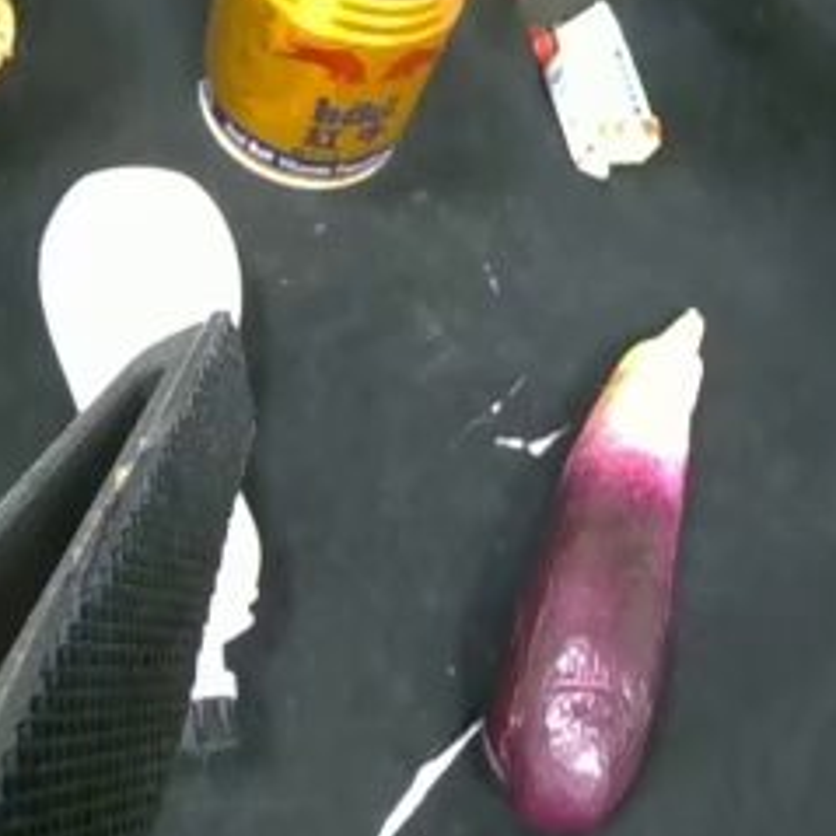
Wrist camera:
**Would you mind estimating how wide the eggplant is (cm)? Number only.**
3.6

